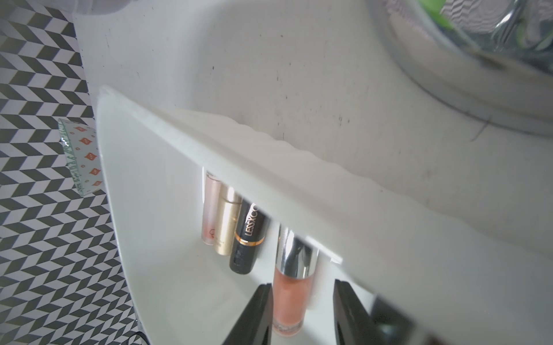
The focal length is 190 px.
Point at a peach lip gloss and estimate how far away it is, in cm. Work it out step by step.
Pixel: (288, 295)
Opposite edges: (273, 279), (313, 284)
Size in the image = √((313 − 273)² + (284 − 279)²) = 40 px
Real size ≈ 2.3 cm
Depth = focal length × real size / size in the image = 190 × 2.3 / 40 = 10.9 cm
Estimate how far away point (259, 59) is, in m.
0.115
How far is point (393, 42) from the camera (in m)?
0.072
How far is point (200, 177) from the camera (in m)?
0.167
